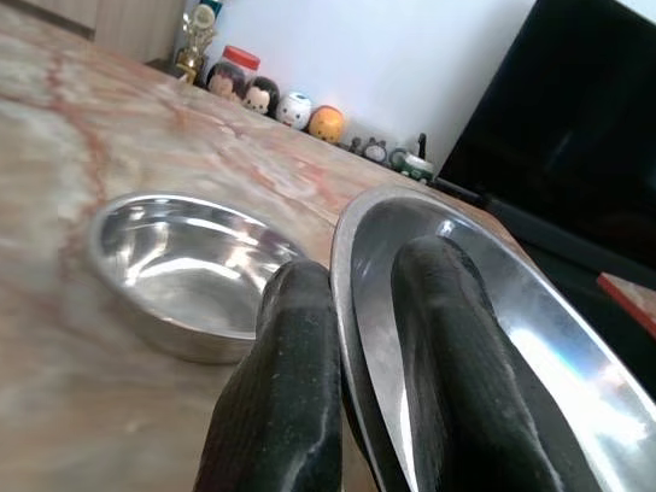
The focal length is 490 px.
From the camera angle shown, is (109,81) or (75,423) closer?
(75,423)

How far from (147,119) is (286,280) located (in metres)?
0.553

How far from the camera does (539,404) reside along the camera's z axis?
0.202 feet

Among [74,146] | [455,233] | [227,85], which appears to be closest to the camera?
[455,233]

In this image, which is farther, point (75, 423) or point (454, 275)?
point (75, 423)

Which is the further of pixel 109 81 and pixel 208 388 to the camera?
pixel 109 81

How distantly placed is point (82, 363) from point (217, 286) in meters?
0.103

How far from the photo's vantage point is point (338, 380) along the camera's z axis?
0.065m

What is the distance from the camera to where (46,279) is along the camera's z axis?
286mm

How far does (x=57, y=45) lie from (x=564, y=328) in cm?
75.0

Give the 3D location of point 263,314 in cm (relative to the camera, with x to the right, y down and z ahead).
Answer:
(-1.2, 1.3, 9.1)

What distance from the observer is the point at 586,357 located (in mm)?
207

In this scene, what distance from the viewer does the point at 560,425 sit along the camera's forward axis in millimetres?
61

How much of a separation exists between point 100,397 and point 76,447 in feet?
0.097

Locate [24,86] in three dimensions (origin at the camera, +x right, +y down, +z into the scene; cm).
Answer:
(-31.9, -16.8, 51.4)

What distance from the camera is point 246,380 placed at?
0.064 m

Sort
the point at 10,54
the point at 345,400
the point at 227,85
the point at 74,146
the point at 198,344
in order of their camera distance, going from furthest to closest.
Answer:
the point at 227,85 → the point at 10,54 → the point at 74,146 → the point at 198,344 → the point at 345,400

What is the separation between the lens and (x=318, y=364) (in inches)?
2.53

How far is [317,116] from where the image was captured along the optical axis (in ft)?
4.656

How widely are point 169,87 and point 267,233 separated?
1.639ft

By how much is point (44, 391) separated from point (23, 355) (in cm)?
2.5

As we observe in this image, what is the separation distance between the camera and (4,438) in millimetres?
199

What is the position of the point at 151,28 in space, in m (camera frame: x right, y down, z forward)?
(-0.398, -0.490, 1.104)
